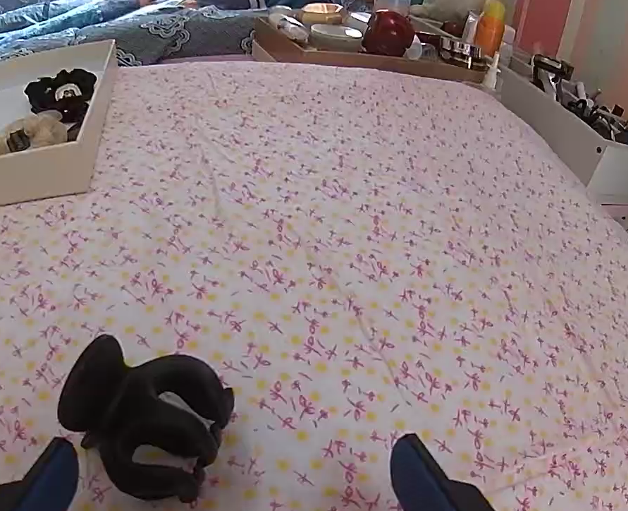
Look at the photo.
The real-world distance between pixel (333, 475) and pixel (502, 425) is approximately 3 inches.
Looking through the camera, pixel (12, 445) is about 5 inches away.
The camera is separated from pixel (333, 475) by 5 inches.
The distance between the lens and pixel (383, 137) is 13 inches.
